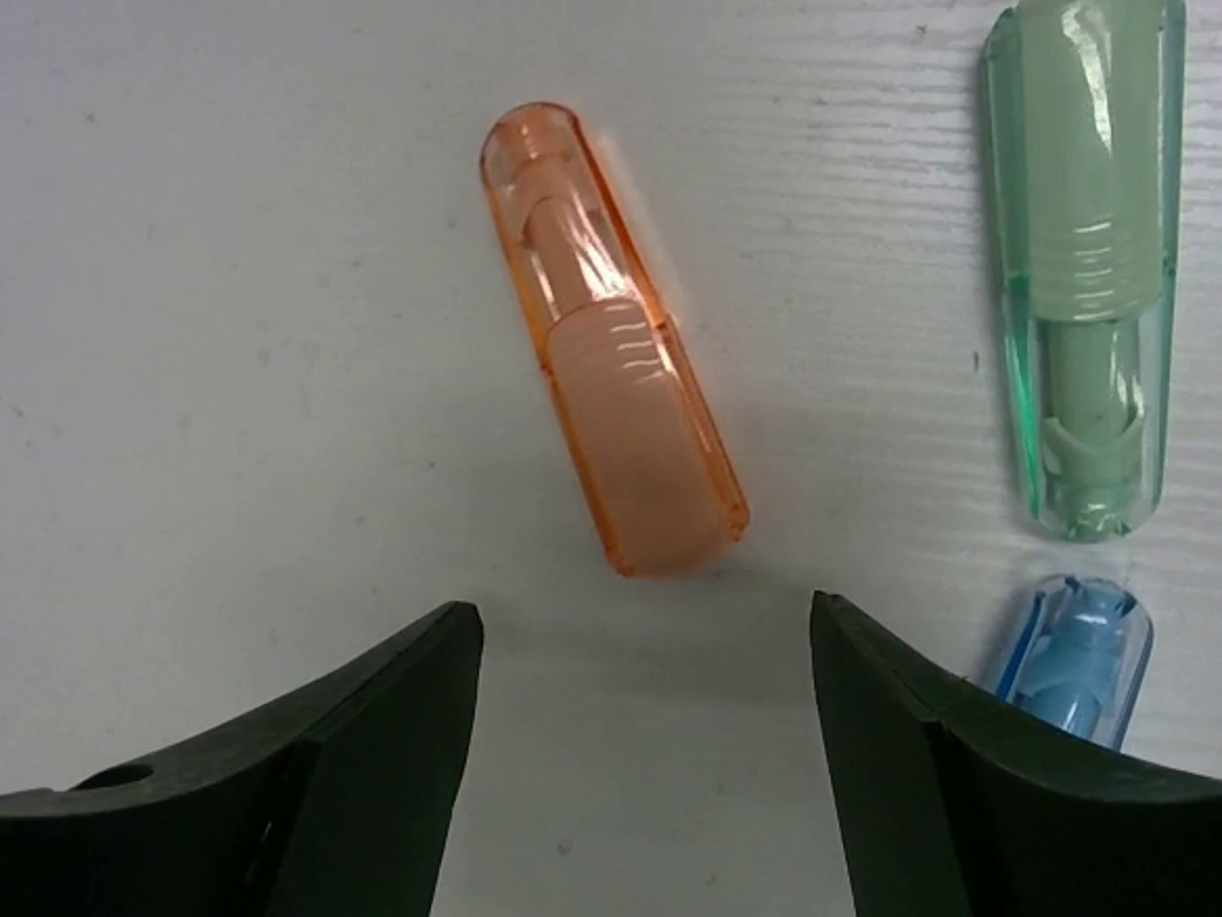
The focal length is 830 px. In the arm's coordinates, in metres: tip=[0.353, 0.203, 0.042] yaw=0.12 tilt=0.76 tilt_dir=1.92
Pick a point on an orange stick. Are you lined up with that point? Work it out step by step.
Orange stick: pixel (612, 432)
Going straight down, the gripper lands at: (659, 599)
Error right in the picture ~ -0.004 m
Error up in the picture ~ 0.033 m
Picture right, in the arm's axes = (cos(yaw), sin(yaw)) = (cos(0.12), sin(0.12)) = (0.993, 0.120)
Picture up, in the arm's axes = (-sin(yaw), cos(yaw)) = (-0.120, 0.993)
Move = error right * picture right + error up * picture up = -0.004 * (0.993, 0.120) + 0.033 * (-0.120, 0.993) = (-0.008, 0.032) m
Target = tip + move = (0.353, 0.203) + (-0.008, 0.032) = (0.345, 0.235) m
Length of the move = sqrt((-0.008)**2 + 0.032**2) = 0.033 m
Lined up (within 0.02 m)? 0.033 >= 0.02, so no
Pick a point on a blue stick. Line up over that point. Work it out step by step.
Blue stick: pixel (1070, 660)
Going straight down, the gripper lands at: (659, 599)
Error right in the picture ~ 0.072 m
Error up in the picture ~ -0.006 m
Picture right, in the arm's axes = (cos(yaw), sin(yaw)) = (cos(0.12), sin(0.12)) = (0.993, 0.120)
Picture up, in the arm's axes = (-sin(yaw), cos(yaw)) = (-0.120, 0.993)
Move = error right * picture right + error up * picture up = 0.072 * (0.993, 0.120) + (-0.006) * (-0.120, 0.993) = (0.072, 0.003) m
Target = tip + move = (0.353, 0.203) + (0.072, 0.003) = (0.425, 0.206) m
Length of the move = sqrt(0.072**2 + 0.003**2) = 0.072 m
Lined up before moving (within 0.02 m)? 0.072 >= 0.02, so no
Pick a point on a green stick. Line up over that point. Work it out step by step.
Green stick: pixel (1082, 273)
Going straight down, the gripper lands at: (659, 599)
Error right in the picture ~ 0.070 m
Error up in the picture ~ 0.056 m
Picture right, in the arm's axes = (cos(yaw), sin(yaw)) = (cos(0.12), sin(0.12)) = (0.993, 0.120)
Picture up, in the arm's axes = (-sin(yaw), cos(yaw)) = (-0.120, 0.993)
Move = error right * picture right + error up * picture up = 0.070 * (0.993, 0.120) + 0.056 * (-0.120, 0.993) = (0.063, 0.064) m
Target = tip + move = (0.353, 0.203) + (0.063, 0.064) = (0.416, 0.267) m
Length of the move = sqrt(0.063**2 + 0.064**2) = 0.090 m
Lined up before moving (within 0.02 m)? 0.090 >= 0.02, so no
